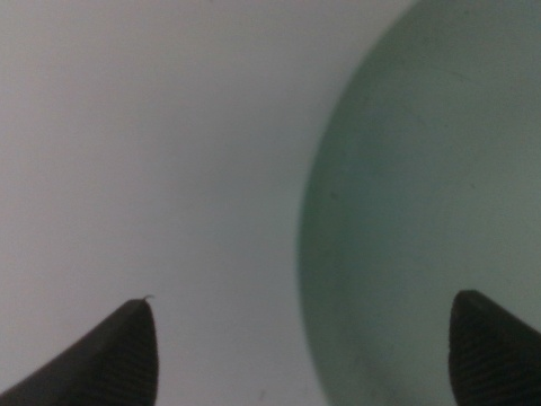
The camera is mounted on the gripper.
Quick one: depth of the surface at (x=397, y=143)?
Approximately 0.171 metres.

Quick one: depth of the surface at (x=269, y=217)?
Approximately 0.172 metres.

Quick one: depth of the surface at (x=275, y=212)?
Approximately 0.172 metres.

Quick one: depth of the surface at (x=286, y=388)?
Approximately 0.173 metres.

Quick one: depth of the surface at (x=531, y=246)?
Approximately 0.173 metres.

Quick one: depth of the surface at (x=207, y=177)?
Approximately 0.171 metres.

